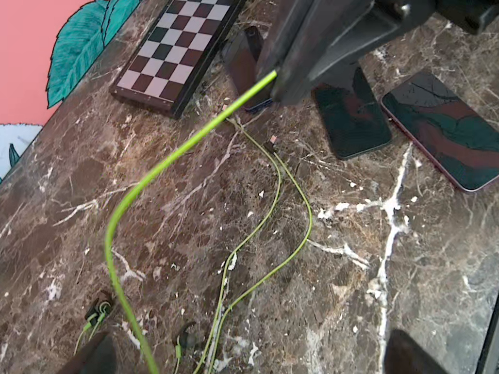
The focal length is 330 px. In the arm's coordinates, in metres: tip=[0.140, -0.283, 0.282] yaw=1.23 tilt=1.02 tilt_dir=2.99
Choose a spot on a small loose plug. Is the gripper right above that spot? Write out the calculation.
Small loose plug: at (272, 141)
Spot straight below the gripper: (330, 359)
Error right in the picture ≈ -0.044 m
Error up in the picture ≈ 0.238 m
Picture right, in the arm's axes = (cos(yaw), sin(yaw)) = (cos(1.23), sin(1.23)) = (0.334, 0.942)
Picture up, in the arm's axes = (-sin(yaw), cos(yaw)) = (-0.942, 0.334)
Move = error right × picture right + error up × picture up = -0.044 × (0.334, 0.942) + 0.238 × (-0.942, 0.334) = (-0.239, 0.038) m
Target = tip + move = (0.140, -0.283) + (-0.239, 0.038) = (-0.099, -0.245) m
Length of the move = √((-0.239)² + 0.038²) = 0.242 m
Lined up (within 0.02 m)? 0.242 ≥ 0.02, so no
